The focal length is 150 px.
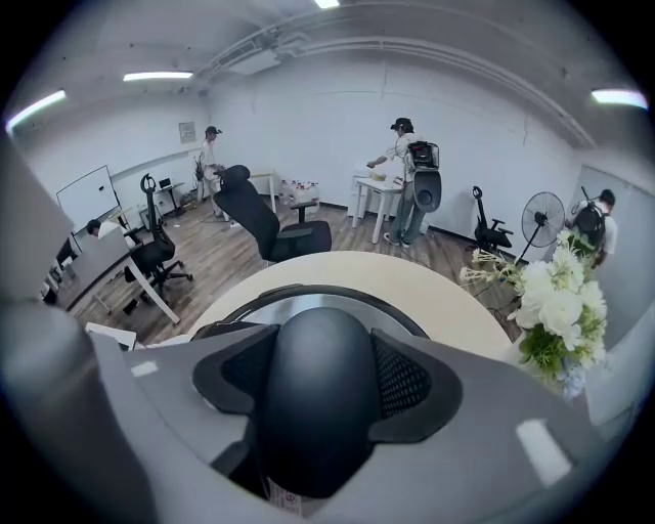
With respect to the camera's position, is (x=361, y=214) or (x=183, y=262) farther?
(x=361, y=214)

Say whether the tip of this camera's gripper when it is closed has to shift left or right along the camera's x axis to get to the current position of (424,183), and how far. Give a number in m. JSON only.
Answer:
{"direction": "right", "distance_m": 1.058}

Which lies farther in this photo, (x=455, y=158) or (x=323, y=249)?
(x=455, y=158)

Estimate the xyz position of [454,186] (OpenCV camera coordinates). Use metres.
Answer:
(2.148, -1.146, 1.989)

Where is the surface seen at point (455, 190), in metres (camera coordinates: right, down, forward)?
(2.184, -1.087, 2.014)

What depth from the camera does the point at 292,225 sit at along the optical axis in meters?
1.415

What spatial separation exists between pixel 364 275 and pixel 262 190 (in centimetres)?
380.1

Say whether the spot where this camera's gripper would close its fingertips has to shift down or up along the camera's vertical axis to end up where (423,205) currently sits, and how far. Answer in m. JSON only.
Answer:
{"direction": "up", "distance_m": 0.615}

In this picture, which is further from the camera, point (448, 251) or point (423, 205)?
point (448, 251)

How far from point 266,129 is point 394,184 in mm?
2848

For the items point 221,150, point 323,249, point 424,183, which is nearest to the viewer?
point 323,249

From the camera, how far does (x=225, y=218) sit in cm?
246.8

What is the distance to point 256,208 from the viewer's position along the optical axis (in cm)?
116.7

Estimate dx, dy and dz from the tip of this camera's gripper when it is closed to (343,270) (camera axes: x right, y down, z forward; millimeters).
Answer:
(71, 4, 458)

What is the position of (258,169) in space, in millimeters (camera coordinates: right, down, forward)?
(-1572, -1998, 3123)

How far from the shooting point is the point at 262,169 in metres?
3.044

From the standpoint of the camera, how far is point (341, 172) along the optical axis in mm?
2590

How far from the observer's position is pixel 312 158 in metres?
2.617

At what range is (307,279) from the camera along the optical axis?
51.8cm

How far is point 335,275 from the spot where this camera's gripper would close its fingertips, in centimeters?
43.6

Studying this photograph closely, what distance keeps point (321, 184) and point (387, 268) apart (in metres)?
2.694

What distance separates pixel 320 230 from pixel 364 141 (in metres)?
1.991

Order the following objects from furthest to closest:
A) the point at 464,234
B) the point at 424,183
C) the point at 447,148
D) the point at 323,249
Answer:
1. the point at 464,234
2. the point at 447,148
3. the point at 424,183
4. the point at 323,249

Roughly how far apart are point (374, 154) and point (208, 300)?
3.035 metres

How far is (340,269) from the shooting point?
0.566 m

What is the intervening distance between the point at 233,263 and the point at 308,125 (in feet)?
8.786

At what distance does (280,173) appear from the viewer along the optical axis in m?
3.005
